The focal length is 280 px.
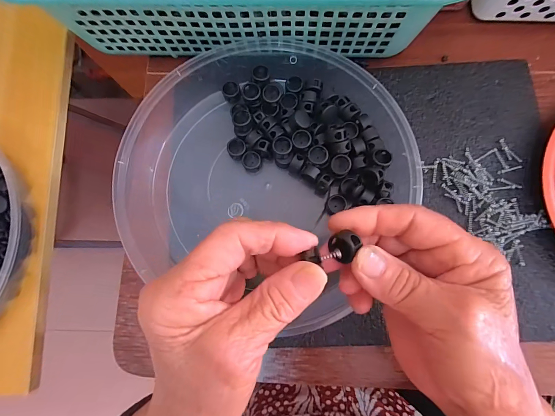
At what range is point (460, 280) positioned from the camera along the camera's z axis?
142mm

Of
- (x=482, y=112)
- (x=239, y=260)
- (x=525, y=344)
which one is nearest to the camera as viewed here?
(x=239, y=260)

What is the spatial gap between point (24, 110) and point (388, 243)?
1.232 ft

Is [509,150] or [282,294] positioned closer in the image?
[282,294]

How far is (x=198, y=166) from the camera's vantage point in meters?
0.284

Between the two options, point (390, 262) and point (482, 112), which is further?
point (482, 112)

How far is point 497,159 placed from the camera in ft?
0.814

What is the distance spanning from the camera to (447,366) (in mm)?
131

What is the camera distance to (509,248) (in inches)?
9.15

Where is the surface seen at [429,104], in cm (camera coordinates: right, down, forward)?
(14.2, -9.7, 26.2)

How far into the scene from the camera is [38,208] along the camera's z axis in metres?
0.265

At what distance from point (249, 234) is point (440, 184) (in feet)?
0.644

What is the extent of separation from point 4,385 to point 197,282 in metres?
0.271

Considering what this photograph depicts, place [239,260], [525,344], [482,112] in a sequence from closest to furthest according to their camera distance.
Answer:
[239,260] < [525,344] < [482,112]

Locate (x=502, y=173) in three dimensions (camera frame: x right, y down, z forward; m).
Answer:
(0.198, -0.030, 0.245)

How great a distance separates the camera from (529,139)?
24.9 centimetres

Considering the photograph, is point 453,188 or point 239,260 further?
point 453,188

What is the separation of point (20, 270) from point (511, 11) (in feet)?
1.695

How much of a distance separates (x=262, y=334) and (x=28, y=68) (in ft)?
1.219

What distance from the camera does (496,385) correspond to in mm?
124

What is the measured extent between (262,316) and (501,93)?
0.969ft

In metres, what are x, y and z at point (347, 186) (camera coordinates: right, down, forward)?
(0.060, -0.018, 0.239)

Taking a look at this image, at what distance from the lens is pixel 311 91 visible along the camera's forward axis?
253mm
